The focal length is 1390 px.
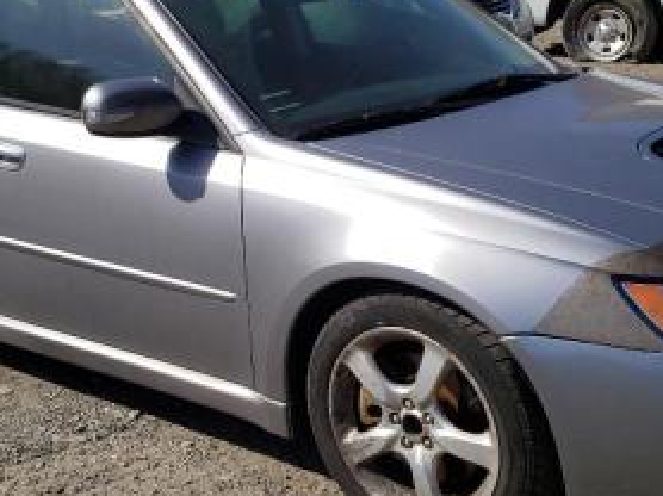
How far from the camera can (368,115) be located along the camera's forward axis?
12.8 feet

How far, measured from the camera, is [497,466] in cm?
329

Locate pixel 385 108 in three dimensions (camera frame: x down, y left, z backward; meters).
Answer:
(-0.40, -0.15, -3.96)

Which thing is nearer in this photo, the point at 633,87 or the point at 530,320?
the point at 530,320

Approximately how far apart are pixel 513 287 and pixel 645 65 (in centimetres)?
852

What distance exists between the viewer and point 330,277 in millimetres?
3490

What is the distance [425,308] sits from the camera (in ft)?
10.9

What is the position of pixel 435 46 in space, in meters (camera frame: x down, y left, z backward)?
(-0.64, -0.33, -4.40)

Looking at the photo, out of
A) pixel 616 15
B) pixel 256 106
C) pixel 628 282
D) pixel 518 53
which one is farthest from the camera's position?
pixel 616 15

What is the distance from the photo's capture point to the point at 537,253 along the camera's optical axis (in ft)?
10.5

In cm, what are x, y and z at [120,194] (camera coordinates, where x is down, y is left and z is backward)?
(-15, 60, -394)

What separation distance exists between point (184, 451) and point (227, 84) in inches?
44.8

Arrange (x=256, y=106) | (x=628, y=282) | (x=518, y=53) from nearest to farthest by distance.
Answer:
1. (x=628, y=282)
2. (x=256, y=106)
3. (x=518, y=53)

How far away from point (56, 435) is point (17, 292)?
18.3 inches

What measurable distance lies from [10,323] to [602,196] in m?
2.06

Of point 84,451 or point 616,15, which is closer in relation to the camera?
point 84,451

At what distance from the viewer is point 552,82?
442 centimetres

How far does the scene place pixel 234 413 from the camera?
12.8 feet

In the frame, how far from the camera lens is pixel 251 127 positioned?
3757 millimetres

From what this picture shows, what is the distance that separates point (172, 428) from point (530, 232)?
1.62 meters

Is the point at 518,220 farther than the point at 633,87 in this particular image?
No

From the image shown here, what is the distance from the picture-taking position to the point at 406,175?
11.4 ft

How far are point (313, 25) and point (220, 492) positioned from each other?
1428 mm
